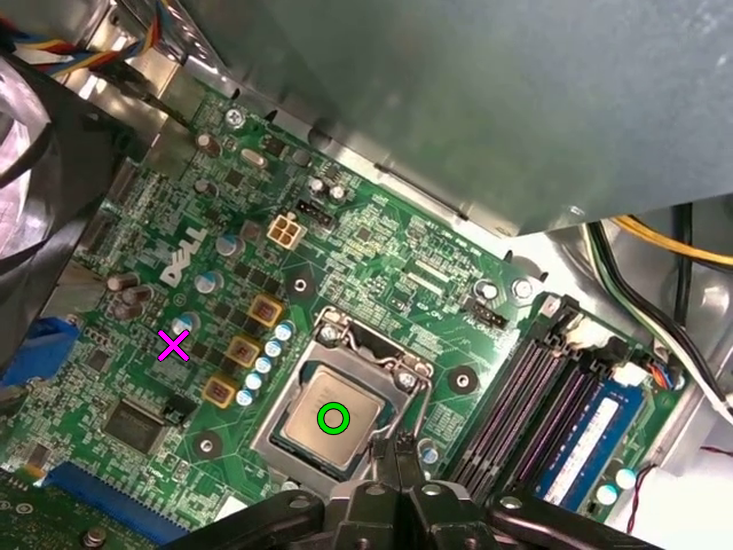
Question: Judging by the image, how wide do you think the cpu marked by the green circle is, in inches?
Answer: 1.2 inches

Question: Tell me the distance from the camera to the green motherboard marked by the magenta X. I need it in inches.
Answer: 7.1 inches

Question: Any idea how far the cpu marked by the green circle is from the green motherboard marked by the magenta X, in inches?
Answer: 2.8 inches

